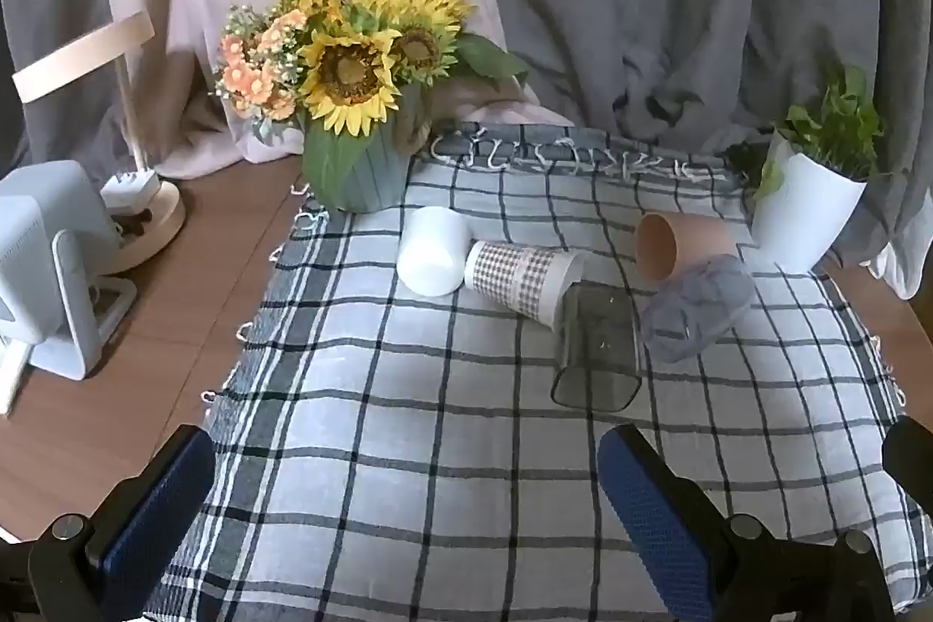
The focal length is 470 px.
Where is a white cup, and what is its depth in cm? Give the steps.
Pixel: (433, 252)
Edge pixels: (423, 296), (443, 207)
Apparent span = √((443 - 423)² + (296 - 207)²) = 91 px
Actual span ≈ 8.4 cm
Depth = focal length · actual span / apparent span = 470 · 8.4 / 91 = 43.4 cm
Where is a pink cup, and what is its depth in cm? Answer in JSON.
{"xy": [678, 245], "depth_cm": 39.0}
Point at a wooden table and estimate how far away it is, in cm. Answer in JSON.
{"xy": [108, 426], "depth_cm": 35.4}
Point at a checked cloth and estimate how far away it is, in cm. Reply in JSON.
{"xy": [412, 464], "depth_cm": 32.3}
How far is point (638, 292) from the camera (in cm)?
43.2
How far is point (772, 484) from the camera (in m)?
0.269
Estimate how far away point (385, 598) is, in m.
0.254
